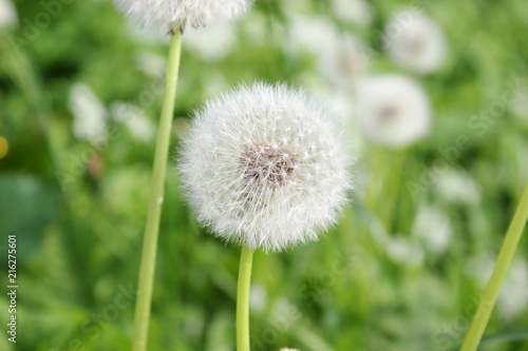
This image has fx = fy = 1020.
How wide do my fingers need to spread to hold the dark center of seed head at column 267, row 164? About 14 mm.
How wide do my fingers need to spread to hold the blurred dandelion in background at column 392, row 110? About 45 mm.
How wide do my fingers need to spread to hold the dandelion seed at column 266, row 168? About 43 mm.
distance from camera to the dark center of seed head at column 267, row 164? About 253 mm.
How far from the camera would you say the dandelion seed at column 266, row 168 is? About 254 mm.
What is the depth value of the blurred dandelion in background at column 392, row 110? About 550 mm.
